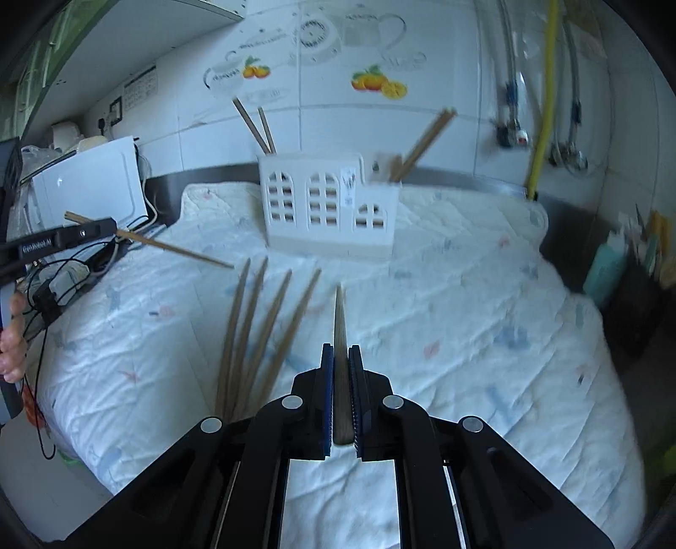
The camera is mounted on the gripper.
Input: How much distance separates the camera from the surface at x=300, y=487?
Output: about 12.5 cm
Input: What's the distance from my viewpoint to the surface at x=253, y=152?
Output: about 47.6 cm
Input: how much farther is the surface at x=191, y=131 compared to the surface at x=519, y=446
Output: about 33.8 cm
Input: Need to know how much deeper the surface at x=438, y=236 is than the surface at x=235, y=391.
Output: about 24.7 cm
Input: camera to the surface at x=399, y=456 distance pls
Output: about 6.2 cm
